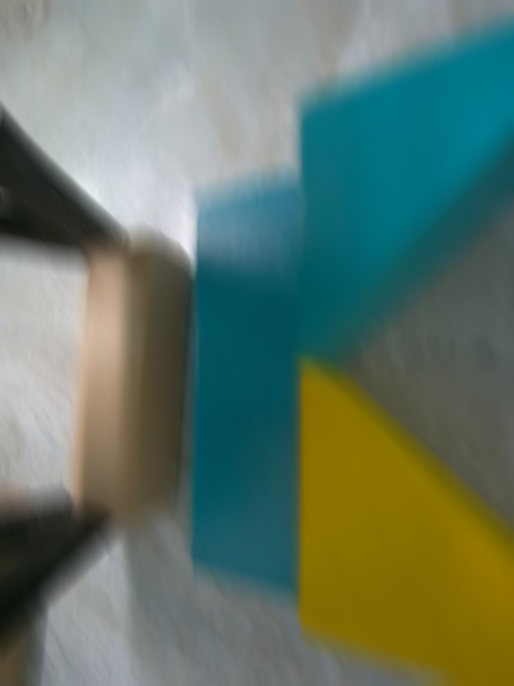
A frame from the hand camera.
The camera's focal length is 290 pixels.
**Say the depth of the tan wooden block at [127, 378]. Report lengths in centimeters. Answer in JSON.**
{"value_cm": 7.3}

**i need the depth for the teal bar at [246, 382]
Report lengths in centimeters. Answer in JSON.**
{"value_cm": 6.1}

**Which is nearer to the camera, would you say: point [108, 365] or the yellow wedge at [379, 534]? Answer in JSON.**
{"value": "yellow wedge at [379, 534]"}

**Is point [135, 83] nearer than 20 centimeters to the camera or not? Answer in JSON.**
{"value": true}

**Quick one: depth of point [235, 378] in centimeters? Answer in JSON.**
{"value_cm": 6.2}

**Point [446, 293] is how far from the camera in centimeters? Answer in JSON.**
{"value_cm": 6.4}

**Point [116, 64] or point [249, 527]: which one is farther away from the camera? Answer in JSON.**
{"value": "point [116, 64]"}

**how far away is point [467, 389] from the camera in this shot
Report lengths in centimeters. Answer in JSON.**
{"value_cm": 6.0}

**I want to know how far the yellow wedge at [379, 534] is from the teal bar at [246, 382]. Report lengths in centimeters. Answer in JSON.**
{"value_cm": 3.5}

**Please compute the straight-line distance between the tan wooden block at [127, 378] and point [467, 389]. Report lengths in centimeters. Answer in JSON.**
{"value_cm": 7.4}

